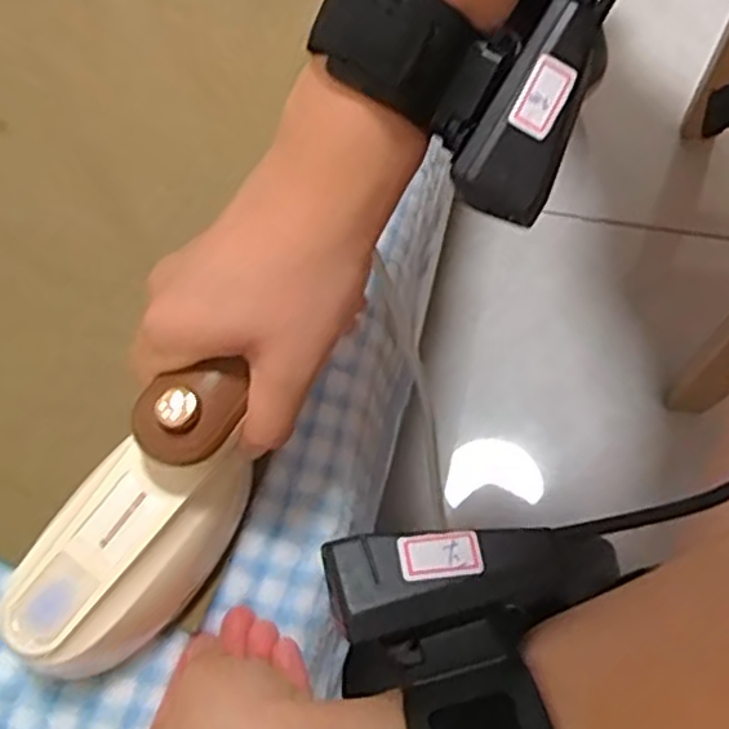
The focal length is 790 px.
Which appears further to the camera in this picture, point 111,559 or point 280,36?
point 280,36

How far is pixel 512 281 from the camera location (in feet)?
2.933

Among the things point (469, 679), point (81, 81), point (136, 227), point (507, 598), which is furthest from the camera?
point (507, 598)

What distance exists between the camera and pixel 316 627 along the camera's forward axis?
0.350 m

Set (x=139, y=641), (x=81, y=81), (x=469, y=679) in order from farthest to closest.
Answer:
(x=81, y=81) > (x=139, y=641) > (x=469, y=679)

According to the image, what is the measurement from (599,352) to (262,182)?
0.648 metres

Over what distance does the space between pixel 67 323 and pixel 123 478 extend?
107 mm

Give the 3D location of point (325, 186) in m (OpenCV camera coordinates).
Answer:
(-0.013, -0.059, 0.261)

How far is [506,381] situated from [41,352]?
0.581 metres

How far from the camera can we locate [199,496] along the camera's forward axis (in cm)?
30.8

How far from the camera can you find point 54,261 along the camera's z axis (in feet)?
1.275

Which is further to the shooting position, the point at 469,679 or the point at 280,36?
the point at 280,36

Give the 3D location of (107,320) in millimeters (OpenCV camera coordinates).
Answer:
(-123, -21, 373)

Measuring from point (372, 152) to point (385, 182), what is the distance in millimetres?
12

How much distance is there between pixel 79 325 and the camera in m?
0.373

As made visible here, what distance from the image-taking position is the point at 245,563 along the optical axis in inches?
13.67

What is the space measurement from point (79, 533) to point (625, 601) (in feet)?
0.639

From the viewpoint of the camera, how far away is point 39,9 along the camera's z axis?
1.503ft

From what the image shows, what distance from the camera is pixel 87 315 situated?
0.375 metres

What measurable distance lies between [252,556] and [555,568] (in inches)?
14.83

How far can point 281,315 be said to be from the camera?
0.271 m

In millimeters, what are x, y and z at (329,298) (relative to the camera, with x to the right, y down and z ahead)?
(-12, -23, 272)

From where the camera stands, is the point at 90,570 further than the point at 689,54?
No
